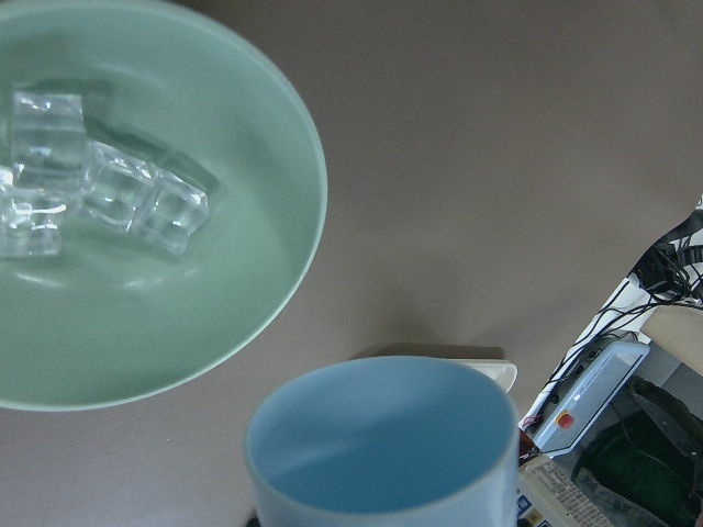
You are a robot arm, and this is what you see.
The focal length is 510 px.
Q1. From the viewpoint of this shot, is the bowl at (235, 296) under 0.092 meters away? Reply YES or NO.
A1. NO.

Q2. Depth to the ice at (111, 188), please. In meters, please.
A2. 0.197 meters.

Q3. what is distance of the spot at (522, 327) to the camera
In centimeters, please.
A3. 47.4 centimeters.

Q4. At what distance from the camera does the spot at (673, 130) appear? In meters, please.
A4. 0.411 meters.

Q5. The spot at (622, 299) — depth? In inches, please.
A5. 25.1 inches.

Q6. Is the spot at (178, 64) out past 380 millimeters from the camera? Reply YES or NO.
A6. NO.

